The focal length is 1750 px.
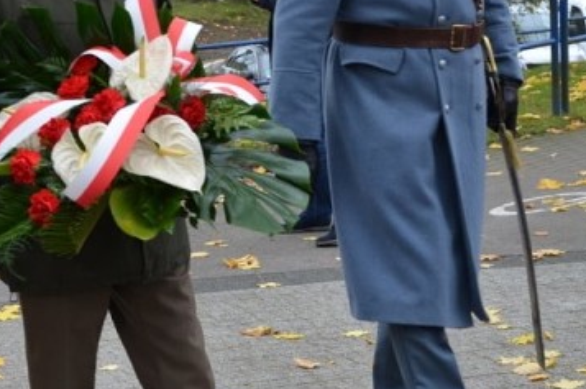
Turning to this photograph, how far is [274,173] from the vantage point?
4184 mm

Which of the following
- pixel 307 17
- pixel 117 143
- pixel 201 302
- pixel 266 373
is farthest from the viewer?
pixel 201 302

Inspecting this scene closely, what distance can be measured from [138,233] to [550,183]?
326 inches

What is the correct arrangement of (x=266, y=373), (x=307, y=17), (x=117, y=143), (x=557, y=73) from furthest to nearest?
(x=557, y=73)
(x=266, y=373)
(x=307, y=17)
(x=117, y=143)

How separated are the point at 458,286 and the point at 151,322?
1.18m

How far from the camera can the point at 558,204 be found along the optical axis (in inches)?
435

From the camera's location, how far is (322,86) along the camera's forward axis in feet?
17.1

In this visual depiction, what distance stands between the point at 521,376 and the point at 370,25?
205cm

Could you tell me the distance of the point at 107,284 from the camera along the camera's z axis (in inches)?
166

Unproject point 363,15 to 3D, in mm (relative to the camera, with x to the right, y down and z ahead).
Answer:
(204, -519, 5109)

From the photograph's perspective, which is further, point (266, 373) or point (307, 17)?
point (266, 373)

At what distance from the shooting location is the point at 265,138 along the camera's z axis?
4193mm

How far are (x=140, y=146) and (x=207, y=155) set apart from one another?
0.69 ft

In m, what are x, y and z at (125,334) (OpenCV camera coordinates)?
(-0.42, 0.35, 4.36)

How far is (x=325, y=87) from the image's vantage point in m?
5.25

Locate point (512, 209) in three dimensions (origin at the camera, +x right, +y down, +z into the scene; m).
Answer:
(1.35, 0.09, 10.94)

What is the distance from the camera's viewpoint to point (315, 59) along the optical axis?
502 cm

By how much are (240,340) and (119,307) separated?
3.22m

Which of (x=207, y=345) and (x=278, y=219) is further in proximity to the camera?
(x=207, y=345)

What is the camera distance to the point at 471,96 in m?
5.20

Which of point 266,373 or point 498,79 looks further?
point 266,373

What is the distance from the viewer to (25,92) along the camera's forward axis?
13.3ft

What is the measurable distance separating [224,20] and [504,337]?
26056 millimetres
